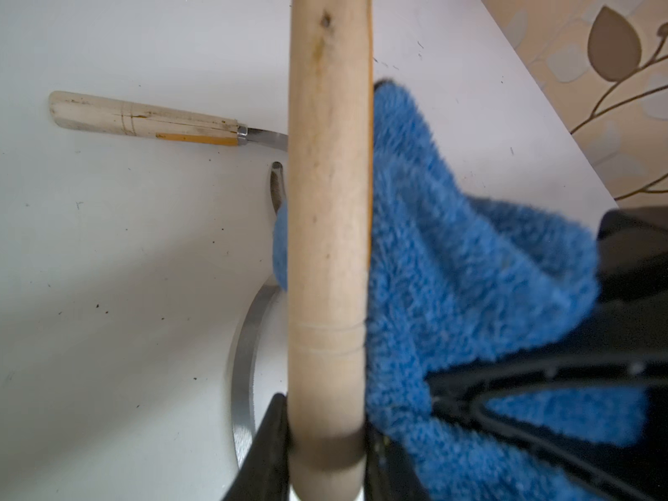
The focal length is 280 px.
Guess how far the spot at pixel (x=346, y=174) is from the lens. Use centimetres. The depth of the spot at pixel (x=346, y=174) is 6.4 cm.
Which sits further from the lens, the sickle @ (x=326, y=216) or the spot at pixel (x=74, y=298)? Of the pair the spot at pixel (x=74, y=298) and the sickle @ (x=326, y=216), the one farther out is the spot at pixel (x=74, y=298).
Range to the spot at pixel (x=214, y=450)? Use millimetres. The spot at pixel (x=214, y=450) sits 181 mm from the camera.
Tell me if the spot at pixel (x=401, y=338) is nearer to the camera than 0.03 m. no
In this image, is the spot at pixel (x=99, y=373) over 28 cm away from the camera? no
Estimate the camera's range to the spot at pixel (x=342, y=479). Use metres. The camera is separated from the spot at pixel (x=342, y=479) by 0.076 m.
